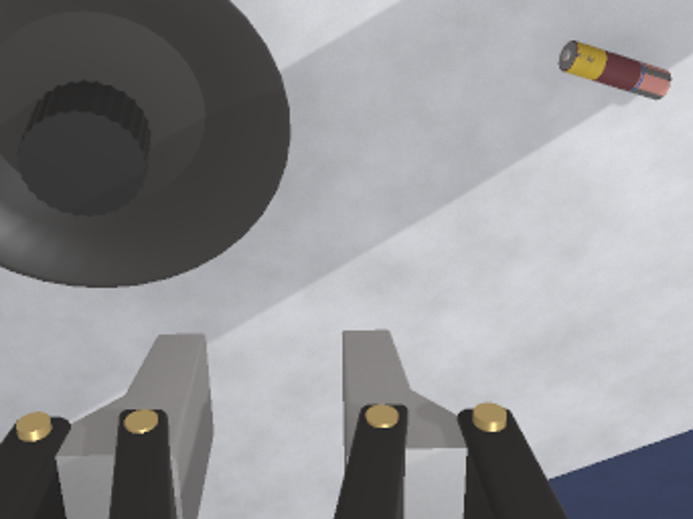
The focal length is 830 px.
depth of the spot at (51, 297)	41.7 cm
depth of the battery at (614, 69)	35.9 cm
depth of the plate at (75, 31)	32.7 cm
